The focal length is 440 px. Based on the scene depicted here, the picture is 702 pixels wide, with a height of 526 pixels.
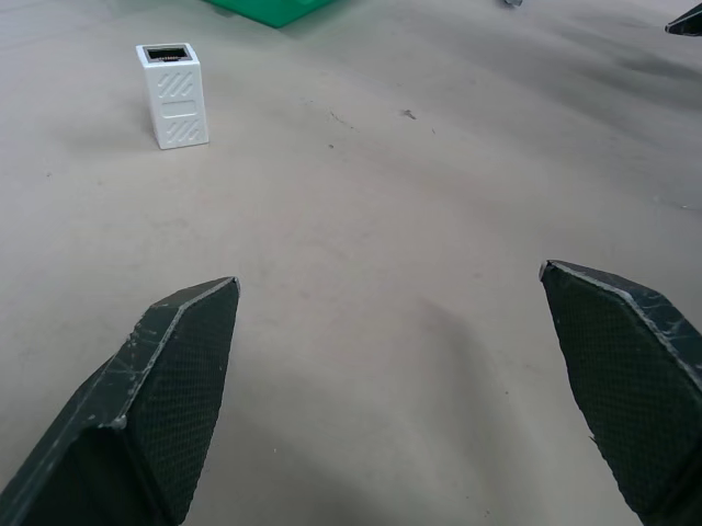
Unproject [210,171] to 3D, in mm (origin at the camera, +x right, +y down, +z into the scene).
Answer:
(-56, -37, 172)

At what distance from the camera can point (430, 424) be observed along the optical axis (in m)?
0.113

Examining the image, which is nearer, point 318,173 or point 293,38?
point 318,173

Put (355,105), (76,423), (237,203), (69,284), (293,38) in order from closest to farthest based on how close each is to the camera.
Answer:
(76,423) → (69,284) → (237,203) → (355,105) → (293,38)

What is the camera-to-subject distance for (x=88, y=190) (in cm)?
15.7

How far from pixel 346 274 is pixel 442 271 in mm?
33

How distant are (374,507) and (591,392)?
0.177ft

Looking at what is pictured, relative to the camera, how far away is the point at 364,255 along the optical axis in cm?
14.8

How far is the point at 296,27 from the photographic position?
27.7 centimetres

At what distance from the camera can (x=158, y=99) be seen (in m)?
0.160

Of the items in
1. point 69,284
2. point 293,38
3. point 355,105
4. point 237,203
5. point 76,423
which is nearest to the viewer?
point 76,423

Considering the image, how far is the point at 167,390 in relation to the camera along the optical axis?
0.065m

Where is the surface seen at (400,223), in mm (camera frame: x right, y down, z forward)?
(18, -15, 161)

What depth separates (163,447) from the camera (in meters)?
0.063

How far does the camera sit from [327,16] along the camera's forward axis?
0.294 m

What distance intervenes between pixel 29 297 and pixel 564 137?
0.776 feet

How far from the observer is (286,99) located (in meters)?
0.215

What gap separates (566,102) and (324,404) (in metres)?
0.229

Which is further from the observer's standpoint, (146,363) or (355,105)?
(355,105)

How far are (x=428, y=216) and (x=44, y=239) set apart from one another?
132 mm

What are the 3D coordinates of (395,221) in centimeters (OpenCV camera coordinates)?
(1.6, -1.6, 16.1)

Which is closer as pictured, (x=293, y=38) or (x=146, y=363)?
(x=146, y=363)

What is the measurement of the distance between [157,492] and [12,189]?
5.66 inches
